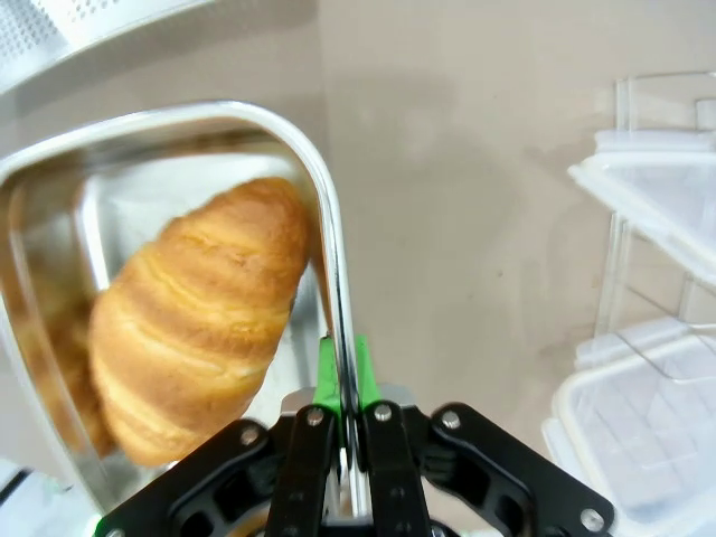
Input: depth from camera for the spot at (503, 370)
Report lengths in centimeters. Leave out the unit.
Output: 30.6
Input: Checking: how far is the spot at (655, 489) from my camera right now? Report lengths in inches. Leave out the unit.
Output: 13.5
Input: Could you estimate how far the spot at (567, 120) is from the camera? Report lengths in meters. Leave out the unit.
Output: 0.243
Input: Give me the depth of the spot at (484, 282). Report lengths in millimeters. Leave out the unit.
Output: 285
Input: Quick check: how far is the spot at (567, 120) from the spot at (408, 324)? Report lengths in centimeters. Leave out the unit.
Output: 18.9
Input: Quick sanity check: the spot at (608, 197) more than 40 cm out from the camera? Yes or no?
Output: no
